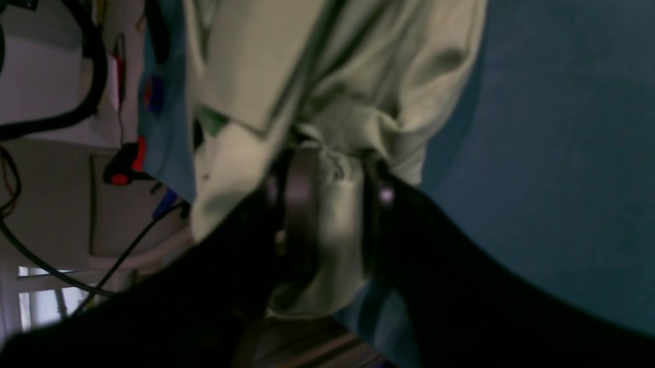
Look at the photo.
Quick one: depth of the spot at pixel <58, 163>? Answer in m. Round it.

Approximately 0.91 m.

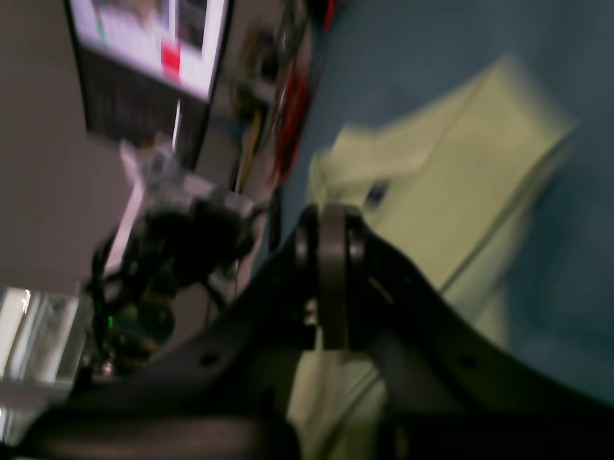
Quick one: depth of the spot at pixel <600, 375>? Answer in m. Round it.

Approximately 0.08 m.

